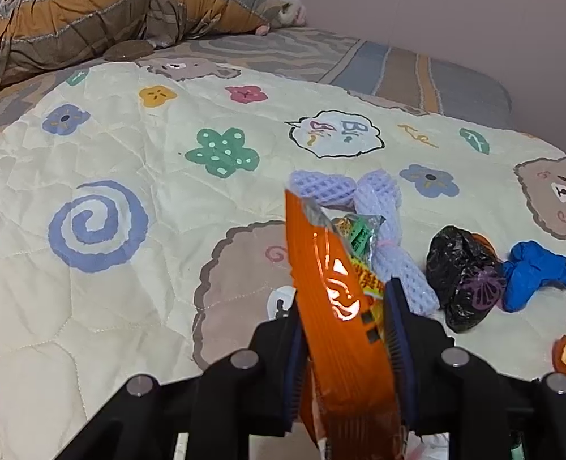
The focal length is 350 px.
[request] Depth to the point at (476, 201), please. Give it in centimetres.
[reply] 40.3 centimetres
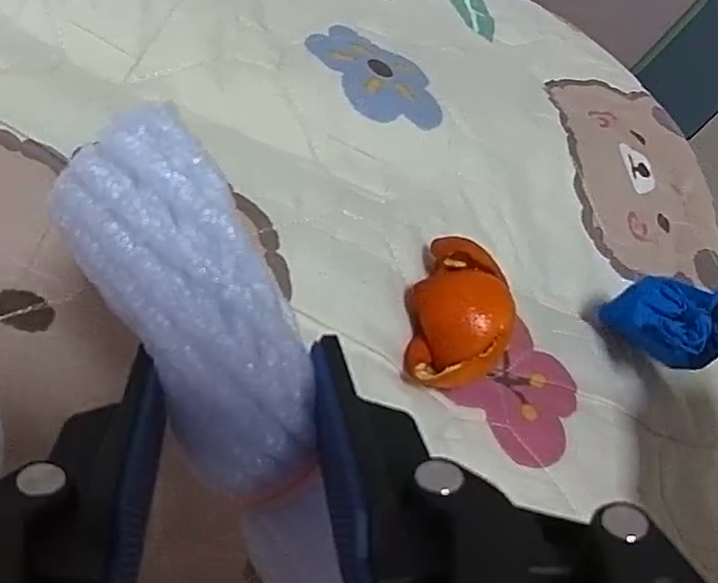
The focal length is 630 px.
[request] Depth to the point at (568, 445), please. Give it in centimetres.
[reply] 26.9 centimetres
